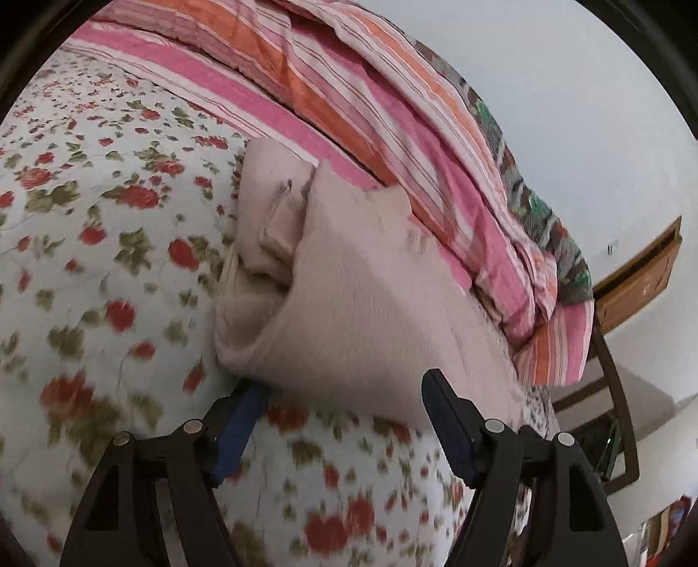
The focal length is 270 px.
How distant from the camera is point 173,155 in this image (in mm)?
136

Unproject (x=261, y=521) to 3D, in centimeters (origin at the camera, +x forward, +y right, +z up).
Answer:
(7.3, -3.1, -8.3)

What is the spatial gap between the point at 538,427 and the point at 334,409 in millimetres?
651

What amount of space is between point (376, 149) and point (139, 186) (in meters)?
0.29

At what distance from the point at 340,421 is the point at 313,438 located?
2.2 centimetres

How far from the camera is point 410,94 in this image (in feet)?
0.84

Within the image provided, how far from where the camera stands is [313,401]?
125 mm

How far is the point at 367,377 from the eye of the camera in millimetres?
122

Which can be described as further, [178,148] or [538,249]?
[538,249]

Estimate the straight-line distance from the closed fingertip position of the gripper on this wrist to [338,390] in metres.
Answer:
0.01

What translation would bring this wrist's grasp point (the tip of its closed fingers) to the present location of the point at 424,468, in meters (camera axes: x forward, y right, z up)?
(0.017, 0.053, -0.075)

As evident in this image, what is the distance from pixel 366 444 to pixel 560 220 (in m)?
0.79

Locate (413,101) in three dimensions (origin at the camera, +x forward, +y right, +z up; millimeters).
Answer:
(263, 87, 256)

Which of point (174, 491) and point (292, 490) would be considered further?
point (292, 490)

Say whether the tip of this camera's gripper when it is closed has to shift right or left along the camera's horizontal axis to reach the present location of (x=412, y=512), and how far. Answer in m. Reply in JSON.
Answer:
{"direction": "right", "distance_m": 0.040}

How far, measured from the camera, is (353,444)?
0.13 metres

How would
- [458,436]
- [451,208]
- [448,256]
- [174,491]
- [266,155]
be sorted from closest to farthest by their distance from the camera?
[174,491], [458,436], [266,155], [451,208], [448,256]

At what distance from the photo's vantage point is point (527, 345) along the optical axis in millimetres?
613

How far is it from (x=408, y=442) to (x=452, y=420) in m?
0.09

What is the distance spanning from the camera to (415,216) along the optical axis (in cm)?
40.6

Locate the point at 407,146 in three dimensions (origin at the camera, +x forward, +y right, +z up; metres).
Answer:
(0.308, 0.084, 0.209)

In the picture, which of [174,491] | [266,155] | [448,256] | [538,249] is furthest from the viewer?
[538,249]

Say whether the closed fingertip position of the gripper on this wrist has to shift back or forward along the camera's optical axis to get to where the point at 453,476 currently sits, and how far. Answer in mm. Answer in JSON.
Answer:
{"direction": "forward", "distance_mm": 30}

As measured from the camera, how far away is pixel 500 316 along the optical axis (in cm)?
57.1

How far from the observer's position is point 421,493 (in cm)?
13.2

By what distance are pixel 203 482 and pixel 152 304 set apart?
7.4 centimetres

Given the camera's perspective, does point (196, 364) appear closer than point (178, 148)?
Yes
